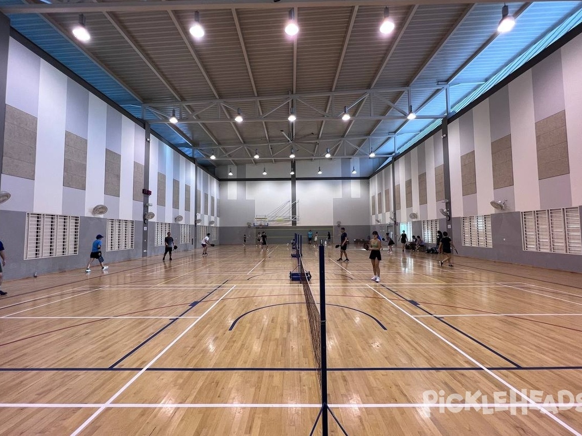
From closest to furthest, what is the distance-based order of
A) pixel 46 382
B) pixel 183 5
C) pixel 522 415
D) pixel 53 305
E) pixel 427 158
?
1. pixel 522 415
2. pixel 46 382
3. pixel 53 305
4. pixel 183 5
5. pixel 427 158

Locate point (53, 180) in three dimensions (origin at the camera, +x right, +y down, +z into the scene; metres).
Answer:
(-9.84, -1.54, 11.60)

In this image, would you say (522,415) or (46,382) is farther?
(46,382)

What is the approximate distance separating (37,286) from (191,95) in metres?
12.5

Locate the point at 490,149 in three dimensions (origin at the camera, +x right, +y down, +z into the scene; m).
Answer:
(10.46, -3.62, 14.76)

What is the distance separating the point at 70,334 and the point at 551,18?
62.4 feet

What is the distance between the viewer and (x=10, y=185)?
9.79 meters

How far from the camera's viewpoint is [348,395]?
118 inches

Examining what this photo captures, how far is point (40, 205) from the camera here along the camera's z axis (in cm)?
1107

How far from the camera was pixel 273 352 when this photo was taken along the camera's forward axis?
4.09m

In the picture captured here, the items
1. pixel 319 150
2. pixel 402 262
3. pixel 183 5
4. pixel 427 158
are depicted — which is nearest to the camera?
pixel 183 5

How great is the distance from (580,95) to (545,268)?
6.76 m

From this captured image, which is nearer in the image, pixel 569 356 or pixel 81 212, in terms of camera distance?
pixel 569 356

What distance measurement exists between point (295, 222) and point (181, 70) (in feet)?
80.1

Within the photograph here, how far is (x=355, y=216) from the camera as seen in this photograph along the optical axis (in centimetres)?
3616

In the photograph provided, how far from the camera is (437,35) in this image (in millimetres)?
12171

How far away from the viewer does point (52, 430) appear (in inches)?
97.3

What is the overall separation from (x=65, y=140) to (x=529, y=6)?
19380 mm

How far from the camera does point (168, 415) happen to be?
2.69 m

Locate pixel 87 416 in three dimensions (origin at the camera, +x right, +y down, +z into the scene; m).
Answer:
(-1.95, 1.89, 2.68)

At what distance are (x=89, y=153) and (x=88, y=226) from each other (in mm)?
3582

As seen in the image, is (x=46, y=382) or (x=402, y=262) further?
(x=402, y=262)

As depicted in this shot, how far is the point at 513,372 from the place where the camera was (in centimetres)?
345
